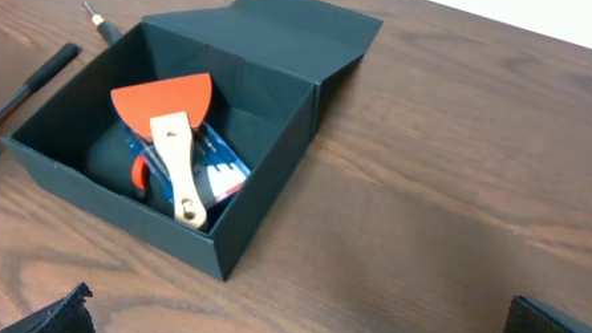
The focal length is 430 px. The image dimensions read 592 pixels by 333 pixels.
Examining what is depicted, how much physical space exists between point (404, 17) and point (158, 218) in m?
0.449

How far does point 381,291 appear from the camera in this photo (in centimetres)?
36.2

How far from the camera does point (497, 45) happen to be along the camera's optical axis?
0.568 meters

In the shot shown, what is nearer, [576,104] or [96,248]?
[96,248]

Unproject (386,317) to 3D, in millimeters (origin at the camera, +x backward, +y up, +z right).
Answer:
(-349, -123, 74)

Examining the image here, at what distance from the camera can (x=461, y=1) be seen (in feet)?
1.993

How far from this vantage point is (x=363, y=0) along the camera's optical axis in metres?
0.616

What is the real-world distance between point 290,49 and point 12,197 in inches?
12.26

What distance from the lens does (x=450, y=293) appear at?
0.364 meters

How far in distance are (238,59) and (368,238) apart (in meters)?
0.208

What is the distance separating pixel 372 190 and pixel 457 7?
0.350 m

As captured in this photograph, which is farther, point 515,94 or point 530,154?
point 515,94

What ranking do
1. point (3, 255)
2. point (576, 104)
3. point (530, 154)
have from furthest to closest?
point (576, 104)
point (530, 154)
point (3, 255)

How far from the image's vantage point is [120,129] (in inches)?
17.69

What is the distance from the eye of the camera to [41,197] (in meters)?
0.400

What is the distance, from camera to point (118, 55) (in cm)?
41.7

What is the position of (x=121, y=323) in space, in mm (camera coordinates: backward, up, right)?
(-336, -124, -138)

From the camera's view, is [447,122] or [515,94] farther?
[515,94]

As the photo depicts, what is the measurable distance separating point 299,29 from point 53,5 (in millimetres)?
330

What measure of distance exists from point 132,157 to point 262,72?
15.5cm

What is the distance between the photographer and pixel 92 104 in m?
0.411

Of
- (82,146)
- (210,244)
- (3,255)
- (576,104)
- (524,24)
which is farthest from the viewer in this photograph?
(524,24)

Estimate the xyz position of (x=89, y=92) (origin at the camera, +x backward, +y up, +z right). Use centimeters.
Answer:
(-40.2, 6.9, -19.3)
